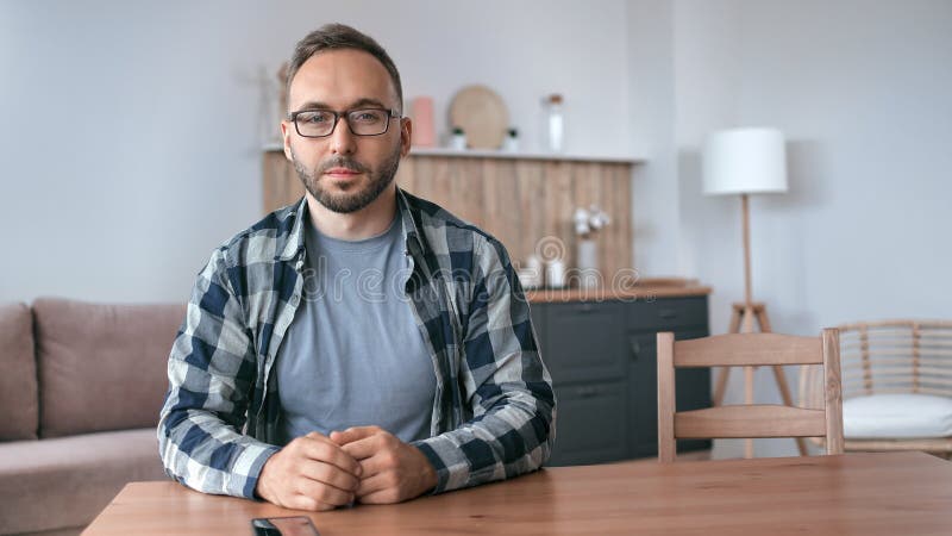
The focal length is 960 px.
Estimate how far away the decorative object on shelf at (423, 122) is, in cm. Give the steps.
Edges: (420, 96), (425, 148)
Actual size ≈ 24.5 cm
Size in pixels = √((425 − 420)² + (148 − 96)²) = 52 px
Distance = focal length × actual size / size in pixels = 960 × 24.5 / 52 = 452.3 cm
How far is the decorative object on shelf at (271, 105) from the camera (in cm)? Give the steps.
Edges: (265, 65), (265, 148)
Actual size ≈ 36.6 cm
Size in pixels = 148 − 65 = 83 px
Distance = focal length × actual size / size in pixels = 960 × 36.6 / 83 = 423.3 cm
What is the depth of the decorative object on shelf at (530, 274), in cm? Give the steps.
Edges: (530, 254), (530, 290)
Actual size ≈ 17.5 cm
Size in pixels = 290 − 254 = 36 px
Distance = focal length × actual size / size in pixels = 960 × 17.5 / 36 = 466.7 cm
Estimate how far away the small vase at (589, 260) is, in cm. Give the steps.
Edges: (587, 238), (589, 289)
Actual size ≈ 26.3 cm
Size in pixels = √((589 − 587)² + (289 − 238)²) = 51 px
Distance = focal length × actual size / size in pixels = 960 × 26.3 / 51 = 495.1 cm
